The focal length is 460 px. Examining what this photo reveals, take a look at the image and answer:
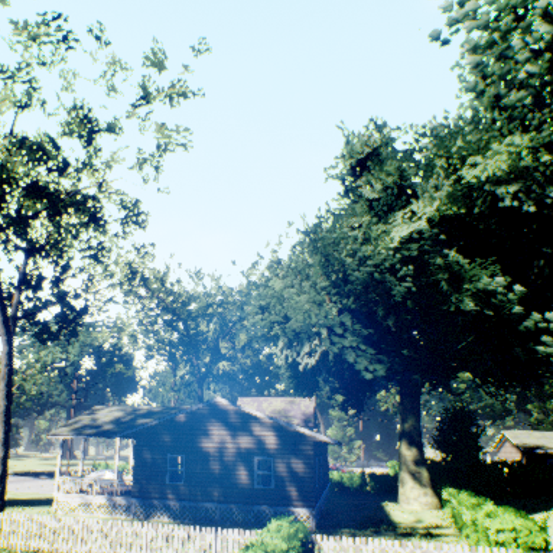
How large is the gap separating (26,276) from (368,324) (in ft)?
65.1

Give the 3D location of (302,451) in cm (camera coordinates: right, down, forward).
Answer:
(132, 936, 2387)

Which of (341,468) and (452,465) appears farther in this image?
(341,468)

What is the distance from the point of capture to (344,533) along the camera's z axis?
72.7 feet

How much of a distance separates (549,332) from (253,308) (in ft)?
55.8

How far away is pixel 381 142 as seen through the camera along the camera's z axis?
33.7 meters

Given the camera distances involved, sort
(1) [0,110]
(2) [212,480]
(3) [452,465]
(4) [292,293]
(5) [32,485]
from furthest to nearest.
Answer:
(3) [452,465] > (5) [32,485] > (4) [292,293] > (2) [212,480] > (1) [0,110]

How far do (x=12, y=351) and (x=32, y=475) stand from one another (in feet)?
137

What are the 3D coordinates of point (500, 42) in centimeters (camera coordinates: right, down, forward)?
(472, -492, 1134)

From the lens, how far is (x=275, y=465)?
23.8m

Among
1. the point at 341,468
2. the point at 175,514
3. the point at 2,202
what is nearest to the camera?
the point at 2,202

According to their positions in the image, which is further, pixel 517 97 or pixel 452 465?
pixel 452 465

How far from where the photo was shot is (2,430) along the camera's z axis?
59.7 feet

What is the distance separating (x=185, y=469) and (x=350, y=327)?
44.8 feet

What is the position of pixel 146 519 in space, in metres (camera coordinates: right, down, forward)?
(-7.23, 13.56, 23.64)

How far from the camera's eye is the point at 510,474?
44.2m

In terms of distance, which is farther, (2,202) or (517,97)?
(2,202)

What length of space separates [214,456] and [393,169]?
2002 centimetres

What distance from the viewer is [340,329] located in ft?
97.6

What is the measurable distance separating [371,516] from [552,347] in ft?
46.8

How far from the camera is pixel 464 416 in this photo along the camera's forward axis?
44576 millimetres

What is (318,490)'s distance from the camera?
2650cm

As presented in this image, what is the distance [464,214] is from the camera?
26.1 meters
